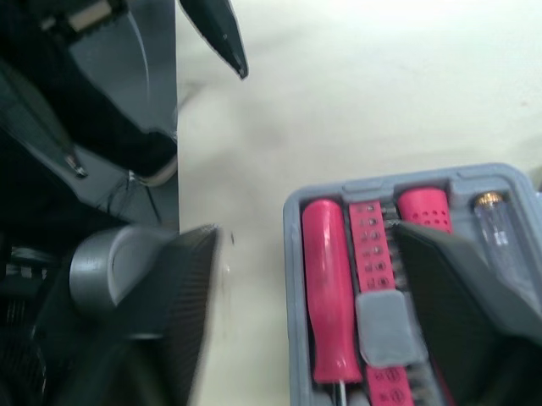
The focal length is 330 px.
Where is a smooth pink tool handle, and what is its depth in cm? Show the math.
Position in the image: (330, 295)
Endpoints: (322, 199), (337, 381)
Apparent span = √((337 − 322)² + (381 − 199)²) = 183 px
True span ≈ 8.5 cm
Distance = focal length × true span / apparent span = 330 × 8.5 / 183 = 15.3 cm
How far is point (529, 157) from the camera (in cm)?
17.8
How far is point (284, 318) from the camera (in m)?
0.169
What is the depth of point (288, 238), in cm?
17.0
